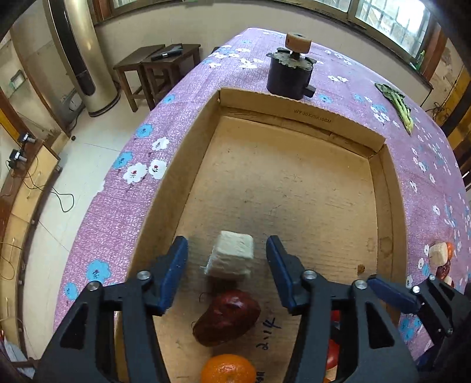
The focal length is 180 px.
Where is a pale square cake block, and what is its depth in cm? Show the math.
Position in the image: (231, 257)
Endpoints: (211, 251), (252, 260)
Apparent size = √((252 - 211)² + (260 - 251)²) = 42 px
Real size ≈ 2.3 cm
Distance from the camera = focal length × real size / apparent size = 180 × 2.3 / 42 = 9.9 cm
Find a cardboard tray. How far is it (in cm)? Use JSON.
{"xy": [260, 165], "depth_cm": 16.3}
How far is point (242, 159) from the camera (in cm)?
16.6
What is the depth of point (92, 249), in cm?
12.0
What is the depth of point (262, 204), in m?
0.15
